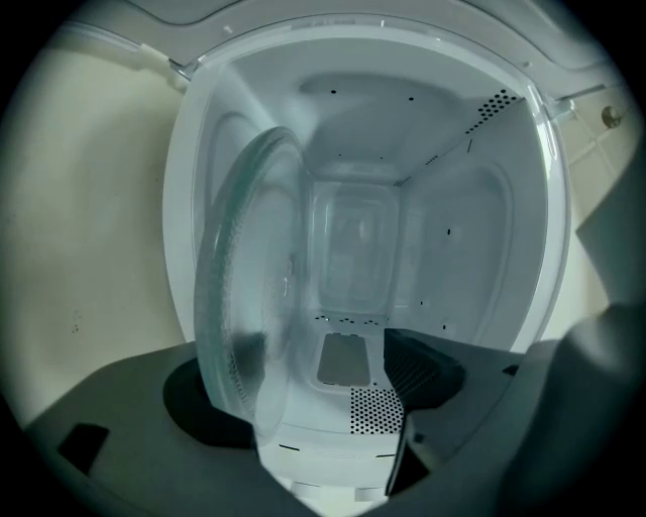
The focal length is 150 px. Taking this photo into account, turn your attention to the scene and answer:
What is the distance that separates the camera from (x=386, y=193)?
0.894 ft

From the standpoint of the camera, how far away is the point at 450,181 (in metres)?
0.128

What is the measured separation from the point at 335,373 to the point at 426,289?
17.1 centimetres

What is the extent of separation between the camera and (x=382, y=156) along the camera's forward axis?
0.615ft

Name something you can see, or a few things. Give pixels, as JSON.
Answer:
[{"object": "clear glass turntable plate", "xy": [241, 293]}]

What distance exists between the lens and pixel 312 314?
0.313 meters

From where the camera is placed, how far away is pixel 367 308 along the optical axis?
12.79 inches

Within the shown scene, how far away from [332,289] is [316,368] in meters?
0.171

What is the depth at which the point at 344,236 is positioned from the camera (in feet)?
1.014

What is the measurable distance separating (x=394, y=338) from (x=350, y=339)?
6.73 inches

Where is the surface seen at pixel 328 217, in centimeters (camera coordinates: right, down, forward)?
(1.2, -8.2, 30.6)

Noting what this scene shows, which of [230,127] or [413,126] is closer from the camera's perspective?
[230,127]

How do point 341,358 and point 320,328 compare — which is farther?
point 320,328

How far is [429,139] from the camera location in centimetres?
11.2

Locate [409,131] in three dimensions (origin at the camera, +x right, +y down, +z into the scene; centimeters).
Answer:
(8.5, -12.5, 11.3)

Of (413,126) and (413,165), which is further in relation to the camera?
(413,165)

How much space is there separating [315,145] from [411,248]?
22.1 cm

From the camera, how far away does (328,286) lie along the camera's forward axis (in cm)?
33.0
